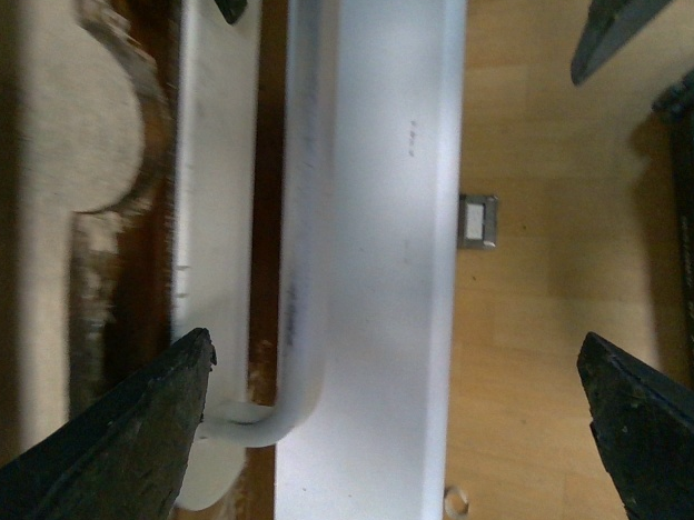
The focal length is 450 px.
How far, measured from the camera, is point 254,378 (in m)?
0.137

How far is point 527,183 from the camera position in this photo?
3.155ft

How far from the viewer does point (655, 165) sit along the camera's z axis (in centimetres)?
85.1

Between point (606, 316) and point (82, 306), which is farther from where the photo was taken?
point (606, 316)

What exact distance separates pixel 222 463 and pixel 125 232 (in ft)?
0.237

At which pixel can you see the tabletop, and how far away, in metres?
(382, 270), 0.276 metres

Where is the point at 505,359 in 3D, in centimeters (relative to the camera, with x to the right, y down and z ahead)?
(35.4, 22.2, 98.5)

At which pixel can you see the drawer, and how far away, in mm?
(217, 137), 117 mm

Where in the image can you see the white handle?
(305, 216)

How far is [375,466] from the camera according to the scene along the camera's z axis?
0.284m

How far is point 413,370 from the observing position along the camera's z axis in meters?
0.270

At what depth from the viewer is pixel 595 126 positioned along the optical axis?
898 mm

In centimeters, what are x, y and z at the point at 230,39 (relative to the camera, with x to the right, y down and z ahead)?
(-3.1, -6.0, 12.0)

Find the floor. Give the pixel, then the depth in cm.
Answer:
(548, 270), 94.0 cm

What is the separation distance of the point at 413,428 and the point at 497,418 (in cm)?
82.4

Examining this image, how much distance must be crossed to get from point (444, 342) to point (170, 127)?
203 millimetres

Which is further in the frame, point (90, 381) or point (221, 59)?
point (221, 59)

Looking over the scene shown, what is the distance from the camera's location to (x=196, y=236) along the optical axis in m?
0.111

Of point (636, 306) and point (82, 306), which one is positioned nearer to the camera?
point (82, 306)

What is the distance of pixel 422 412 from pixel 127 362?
20.6 cm

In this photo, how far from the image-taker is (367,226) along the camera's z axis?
0.279 meters
